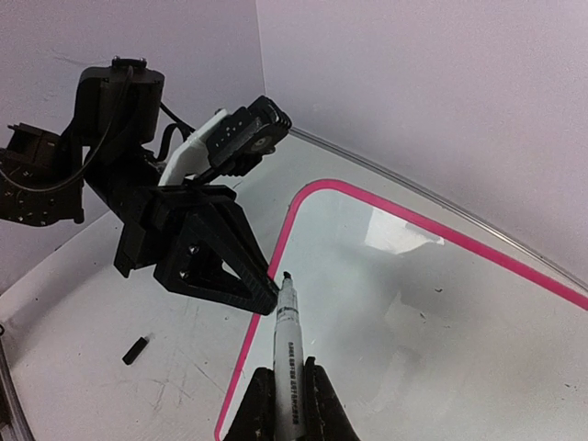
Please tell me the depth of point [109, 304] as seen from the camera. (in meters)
0.406 meters

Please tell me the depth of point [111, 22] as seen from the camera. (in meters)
0.398 meters

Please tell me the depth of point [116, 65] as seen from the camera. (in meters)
0.208 meters

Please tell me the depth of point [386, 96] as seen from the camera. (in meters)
0.510 meters

